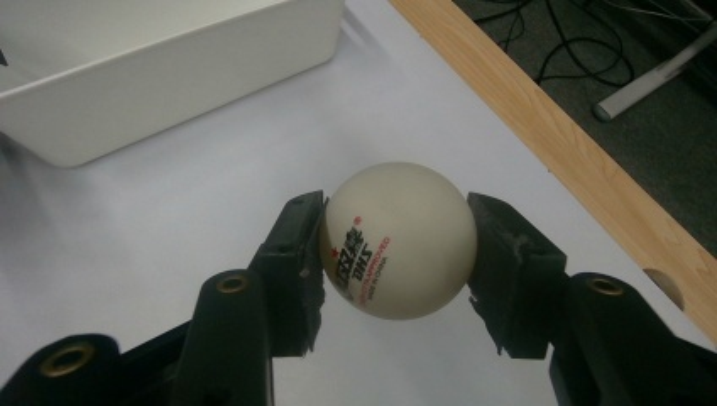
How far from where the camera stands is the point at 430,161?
0.348m

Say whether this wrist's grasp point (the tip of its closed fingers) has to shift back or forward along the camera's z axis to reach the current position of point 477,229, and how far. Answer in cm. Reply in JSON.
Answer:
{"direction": "back", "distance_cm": 2.0}

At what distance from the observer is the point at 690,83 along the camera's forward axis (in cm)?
140.9

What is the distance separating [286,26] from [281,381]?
0.268m

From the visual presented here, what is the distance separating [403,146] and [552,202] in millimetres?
153

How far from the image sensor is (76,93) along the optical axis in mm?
231

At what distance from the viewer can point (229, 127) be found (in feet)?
1.076

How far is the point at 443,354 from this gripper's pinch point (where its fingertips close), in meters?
0.210

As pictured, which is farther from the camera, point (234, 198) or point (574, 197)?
point (574, 197)

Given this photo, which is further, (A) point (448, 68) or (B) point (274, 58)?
(A) point (448, 68)

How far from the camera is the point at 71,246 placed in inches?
10.64

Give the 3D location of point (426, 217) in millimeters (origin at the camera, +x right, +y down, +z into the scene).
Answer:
(16, 3, 83)

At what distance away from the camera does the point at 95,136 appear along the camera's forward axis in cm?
27.1

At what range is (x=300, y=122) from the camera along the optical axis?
34.2cm

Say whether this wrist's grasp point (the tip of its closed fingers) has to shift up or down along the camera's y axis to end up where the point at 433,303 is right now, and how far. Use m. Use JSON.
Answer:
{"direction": "down", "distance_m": 0.017}

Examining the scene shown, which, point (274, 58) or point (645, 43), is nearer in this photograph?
point (274, 58)

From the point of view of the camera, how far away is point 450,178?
0.345 meters

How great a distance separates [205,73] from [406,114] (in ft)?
0.610

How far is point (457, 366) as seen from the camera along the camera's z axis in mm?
280

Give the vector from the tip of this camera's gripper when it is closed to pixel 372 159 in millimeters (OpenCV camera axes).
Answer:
(5, -46, 226)

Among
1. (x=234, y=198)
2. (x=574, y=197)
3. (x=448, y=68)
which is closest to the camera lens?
(x=234, y=198)

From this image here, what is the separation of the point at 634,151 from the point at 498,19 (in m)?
0.681

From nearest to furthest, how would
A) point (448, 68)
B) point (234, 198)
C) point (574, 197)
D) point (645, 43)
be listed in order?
point (234, 198)
point (574, 197)
point (448, 68)
point (645, 43)

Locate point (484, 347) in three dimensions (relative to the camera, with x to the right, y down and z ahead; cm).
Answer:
(10.0, 11.4, 28.8)

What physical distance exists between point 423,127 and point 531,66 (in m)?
1.188

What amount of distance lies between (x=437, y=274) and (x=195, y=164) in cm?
27.9

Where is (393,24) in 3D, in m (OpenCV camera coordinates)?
(0.039, -0.199, 0.410)
